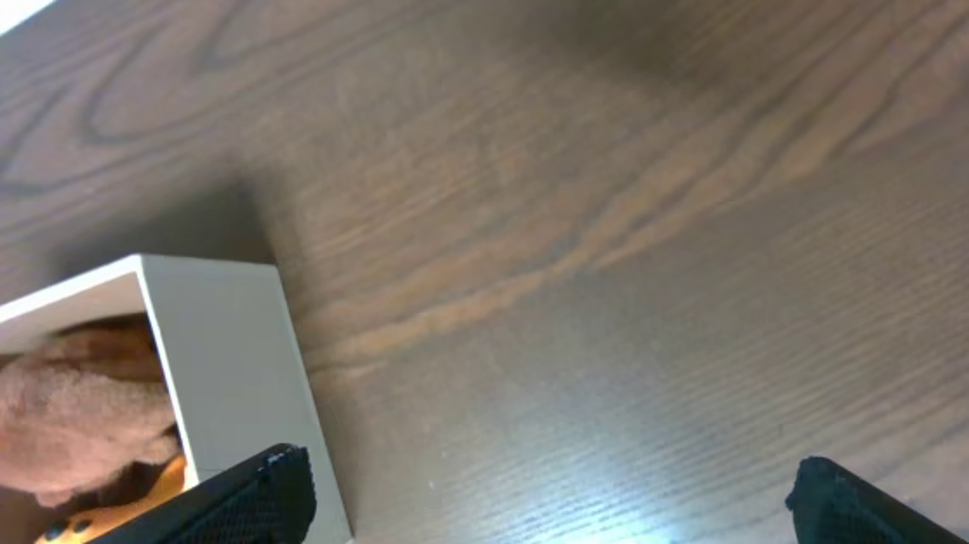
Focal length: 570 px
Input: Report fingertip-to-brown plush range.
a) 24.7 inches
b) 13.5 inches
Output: b
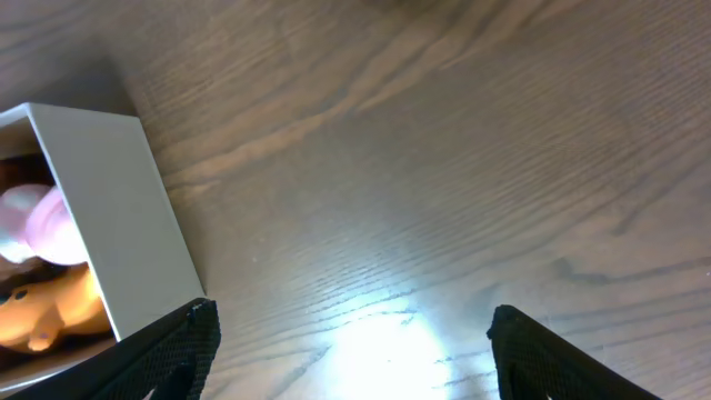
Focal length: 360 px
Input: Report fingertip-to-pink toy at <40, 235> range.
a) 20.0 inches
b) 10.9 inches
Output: b
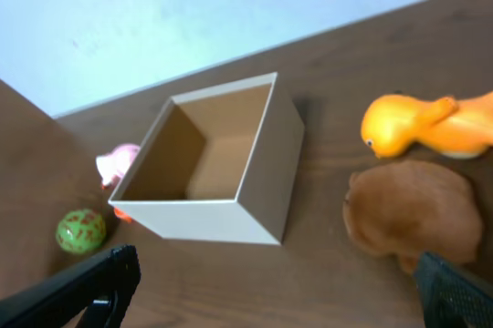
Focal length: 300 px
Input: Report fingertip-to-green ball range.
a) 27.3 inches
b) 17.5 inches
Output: b
